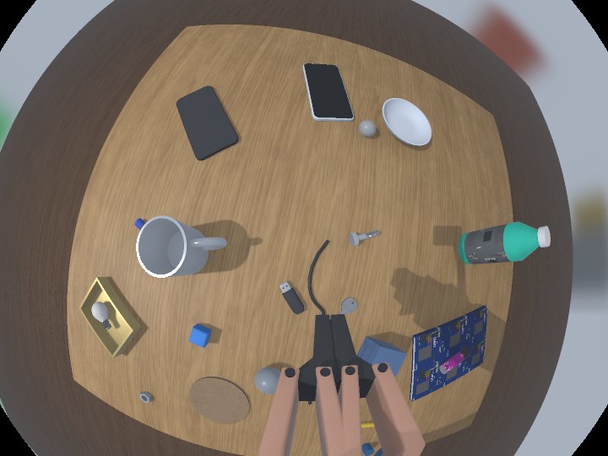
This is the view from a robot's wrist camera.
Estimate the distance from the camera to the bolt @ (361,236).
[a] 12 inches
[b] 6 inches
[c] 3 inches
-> a
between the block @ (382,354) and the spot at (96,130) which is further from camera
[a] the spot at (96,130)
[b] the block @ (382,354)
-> a
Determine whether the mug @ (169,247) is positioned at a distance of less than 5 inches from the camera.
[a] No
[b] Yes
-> a
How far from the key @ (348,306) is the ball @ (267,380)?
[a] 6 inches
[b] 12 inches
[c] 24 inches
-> a
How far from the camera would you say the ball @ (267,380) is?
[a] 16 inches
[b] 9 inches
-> b
